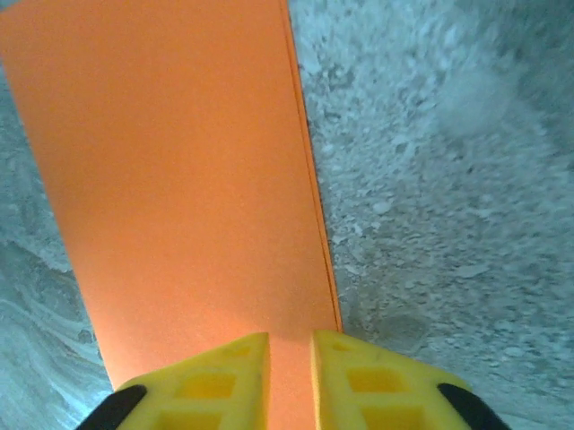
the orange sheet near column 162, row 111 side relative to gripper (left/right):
left
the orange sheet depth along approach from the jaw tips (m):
0.03
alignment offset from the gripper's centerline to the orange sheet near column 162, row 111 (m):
left 0.04, up 0.06
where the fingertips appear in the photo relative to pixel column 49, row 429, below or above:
above
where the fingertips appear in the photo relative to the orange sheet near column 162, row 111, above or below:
below
